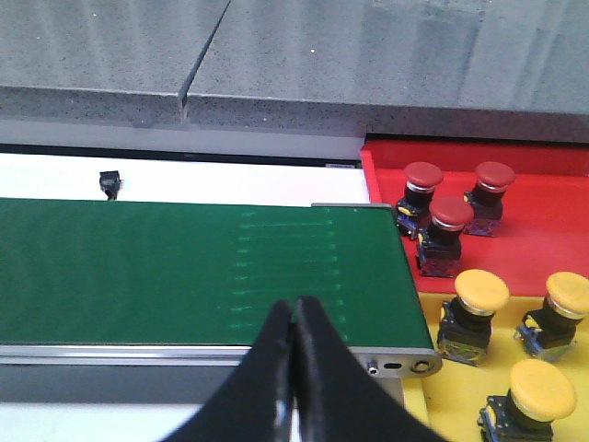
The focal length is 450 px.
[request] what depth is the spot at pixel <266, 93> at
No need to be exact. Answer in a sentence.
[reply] That's 0.54 metres.
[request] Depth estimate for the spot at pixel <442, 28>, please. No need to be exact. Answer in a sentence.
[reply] The depth is 0.77 metres.
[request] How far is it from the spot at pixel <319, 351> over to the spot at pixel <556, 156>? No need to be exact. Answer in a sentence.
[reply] That's roughly 0.59 metres.
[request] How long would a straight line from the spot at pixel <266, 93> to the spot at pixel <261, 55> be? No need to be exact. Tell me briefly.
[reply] About 0.12 metres apart.
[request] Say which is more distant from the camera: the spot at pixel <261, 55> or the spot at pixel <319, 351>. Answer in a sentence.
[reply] That's the spot at pixel <261, 55>.
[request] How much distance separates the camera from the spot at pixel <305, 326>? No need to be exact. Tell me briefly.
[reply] 0.10 metres or so.
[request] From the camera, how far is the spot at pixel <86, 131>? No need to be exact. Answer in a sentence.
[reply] That's 0.57 metres.
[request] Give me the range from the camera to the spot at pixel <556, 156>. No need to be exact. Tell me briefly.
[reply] About 0.57 metres.
